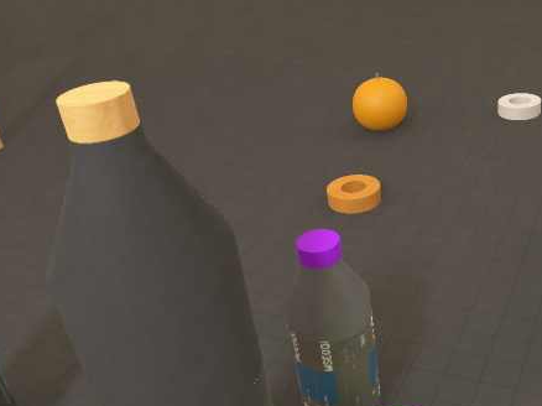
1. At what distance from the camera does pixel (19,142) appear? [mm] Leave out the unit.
1201
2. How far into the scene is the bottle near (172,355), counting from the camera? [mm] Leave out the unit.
300
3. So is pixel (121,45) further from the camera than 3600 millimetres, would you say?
No.
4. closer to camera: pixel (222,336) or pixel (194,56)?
pixel (222,336)
